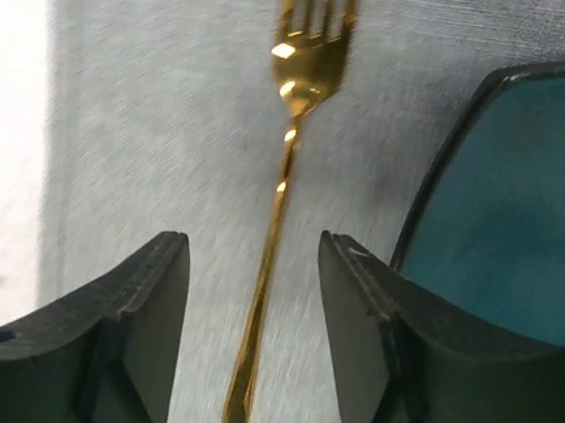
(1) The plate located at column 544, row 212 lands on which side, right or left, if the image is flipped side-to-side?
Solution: left
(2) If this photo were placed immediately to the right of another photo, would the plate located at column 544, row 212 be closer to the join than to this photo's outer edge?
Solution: no
